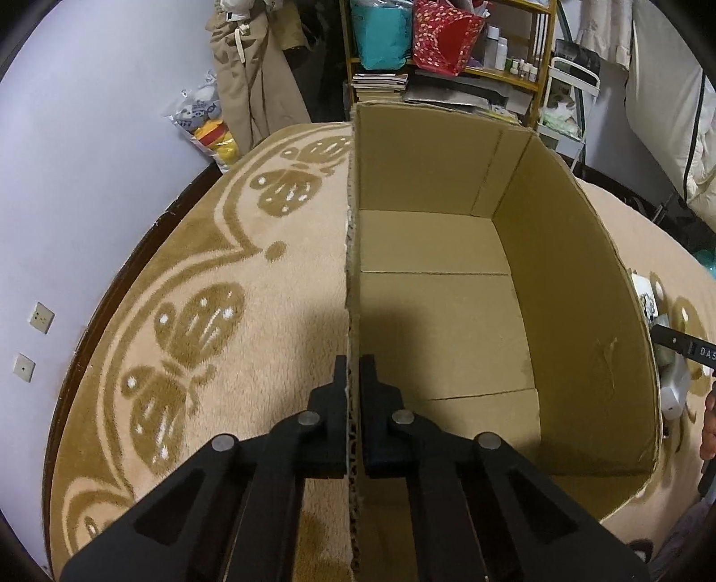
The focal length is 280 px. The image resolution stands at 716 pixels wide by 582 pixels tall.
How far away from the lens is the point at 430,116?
0.162 meters

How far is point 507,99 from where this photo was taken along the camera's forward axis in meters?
0.701

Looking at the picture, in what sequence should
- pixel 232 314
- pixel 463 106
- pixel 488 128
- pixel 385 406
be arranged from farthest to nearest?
pixel 463 106 > pixel 232 314 > pixel 488 128 > pixel 385 406

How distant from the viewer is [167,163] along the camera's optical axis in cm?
79.7

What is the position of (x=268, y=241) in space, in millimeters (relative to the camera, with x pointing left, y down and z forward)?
(87, -52, 270)

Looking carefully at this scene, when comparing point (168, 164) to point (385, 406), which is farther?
point (168, 164)

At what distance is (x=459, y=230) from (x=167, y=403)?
0.305 metres

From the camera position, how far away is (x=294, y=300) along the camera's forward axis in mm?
229

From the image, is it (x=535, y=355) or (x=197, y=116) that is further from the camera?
(x=197, y=116)

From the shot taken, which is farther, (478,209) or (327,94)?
(327,94)

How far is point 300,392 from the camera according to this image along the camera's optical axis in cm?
18.8

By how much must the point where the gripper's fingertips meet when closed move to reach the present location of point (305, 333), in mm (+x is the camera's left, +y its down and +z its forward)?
(38, -3, 82)

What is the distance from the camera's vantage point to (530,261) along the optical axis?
0.185 m

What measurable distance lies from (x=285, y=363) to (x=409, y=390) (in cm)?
9.3

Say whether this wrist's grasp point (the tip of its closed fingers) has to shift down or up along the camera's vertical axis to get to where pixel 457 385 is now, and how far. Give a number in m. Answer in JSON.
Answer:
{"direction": "down", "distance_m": 0.029}

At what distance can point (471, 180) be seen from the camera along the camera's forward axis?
20.6 centimetres

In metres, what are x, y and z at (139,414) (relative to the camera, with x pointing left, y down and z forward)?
(0.201, 0.114, 0.181)

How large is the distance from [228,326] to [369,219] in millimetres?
155

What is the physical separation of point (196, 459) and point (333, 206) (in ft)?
0.883

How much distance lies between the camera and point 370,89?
2.547 ft

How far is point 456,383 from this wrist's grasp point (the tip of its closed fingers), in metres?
0.086

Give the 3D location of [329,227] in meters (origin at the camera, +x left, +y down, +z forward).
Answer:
(0.024, -0.064, 0.269)

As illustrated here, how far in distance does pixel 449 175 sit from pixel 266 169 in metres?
0.259

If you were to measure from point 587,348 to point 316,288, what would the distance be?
0.685 ft

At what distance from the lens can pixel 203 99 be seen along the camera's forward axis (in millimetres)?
704

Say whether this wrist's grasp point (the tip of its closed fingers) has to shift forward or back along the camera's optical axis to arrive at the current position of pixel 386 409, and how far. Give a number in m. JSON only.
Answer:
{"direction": "back", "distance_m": 0.048}

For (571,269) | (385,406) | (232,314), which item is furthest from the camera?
(232,314)
